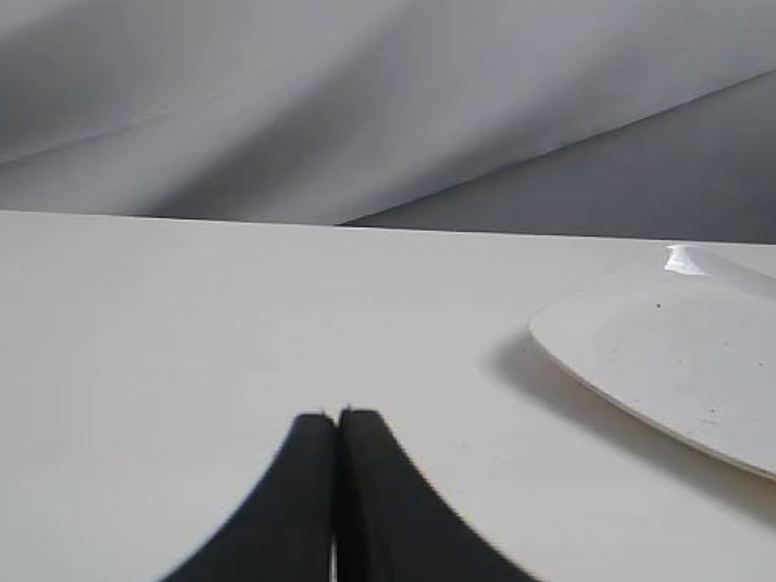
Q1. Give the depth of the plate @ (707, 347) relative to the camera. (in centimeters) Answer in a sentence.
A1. Its depth is about 48.9 cm.

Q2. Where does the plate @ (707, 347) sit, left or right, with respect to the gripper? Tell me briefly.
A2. My answer: right.

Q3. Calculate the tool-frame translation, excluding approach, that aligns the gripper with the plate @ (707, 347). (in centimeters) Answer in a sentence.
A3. Shift 23.5 cm to the right and 13.2 cm down.

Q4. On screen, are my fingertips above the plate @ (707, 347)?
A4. No.

